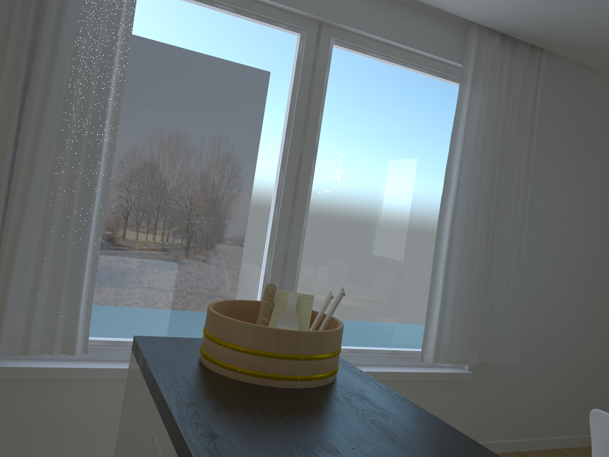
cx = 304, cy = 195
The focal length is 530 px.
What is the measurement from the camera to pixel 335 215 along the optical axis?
3070 mm

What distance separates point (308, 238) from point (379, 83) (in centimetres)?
103

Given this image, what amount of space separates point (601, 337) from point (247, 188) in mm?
2973

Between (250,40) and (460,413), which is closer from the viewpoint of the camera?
(250,40)

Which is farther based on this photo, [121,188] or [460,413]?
[460,413]

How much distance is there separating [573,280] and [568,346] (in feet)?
1.56

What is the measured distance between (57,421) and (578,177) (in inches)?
141

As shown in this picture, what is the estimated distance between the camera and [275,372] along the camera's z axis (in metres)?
1.25

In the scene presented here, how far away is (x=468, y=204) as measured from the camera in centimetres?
325

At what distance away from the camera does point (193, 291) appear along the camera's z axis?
273 cm

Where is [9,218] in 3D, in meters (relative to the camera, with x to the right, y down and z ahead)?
(-1.22, 0.10, 2.18)

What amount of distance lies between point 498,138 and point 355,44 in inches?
43.6

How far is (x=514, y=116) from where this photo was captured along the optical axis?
344cm

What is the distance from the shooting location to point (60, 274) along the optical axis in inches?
89.4

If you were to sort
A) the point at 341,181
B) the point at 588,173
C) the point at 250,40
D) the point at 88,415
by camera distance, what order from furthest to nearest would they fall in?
the point at 588,173
the point at 341,181
the point at 250,40
the point at 88,415

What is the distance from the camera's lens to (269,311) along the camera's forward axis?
1.54m

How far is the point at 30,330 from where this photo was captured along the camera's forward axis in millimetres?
2209

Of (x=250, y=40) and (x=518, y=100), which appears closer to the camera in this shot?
(x=250, y=40)

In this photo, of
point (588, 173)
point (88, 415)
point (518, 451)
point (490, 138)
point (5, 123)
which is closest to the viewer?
point (5, 123)

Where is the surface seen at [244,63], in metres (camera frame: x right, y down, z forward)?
(-0.32, -0.71, 2.82)

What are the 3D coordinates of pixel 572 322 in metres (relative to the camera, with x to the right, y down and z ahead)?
(1.94, 0.92, 3.80)

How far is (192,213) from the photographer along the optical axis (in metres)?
2.71

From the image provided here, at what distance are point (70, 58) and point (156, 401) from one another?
5.62ft
